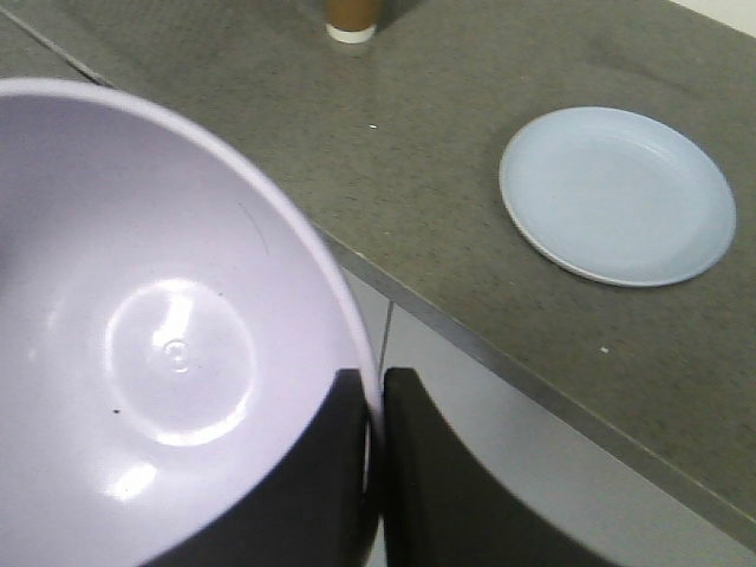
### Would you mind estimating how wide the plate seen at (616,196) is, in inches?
about 8.8 inches

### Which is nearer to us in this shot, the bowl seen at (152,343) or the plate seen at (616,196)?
the bowl

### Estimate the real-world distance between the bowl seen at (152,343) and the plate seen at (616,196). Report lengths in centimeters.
about 52.6 centimeters

